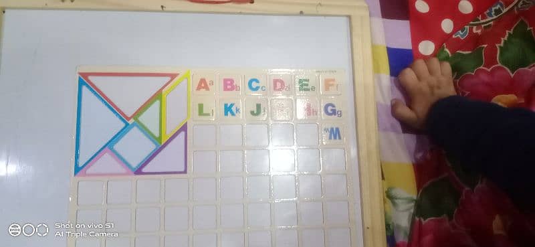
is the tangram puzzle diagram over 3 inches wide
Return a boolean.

True

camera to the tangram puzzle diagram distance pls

22.9 inches

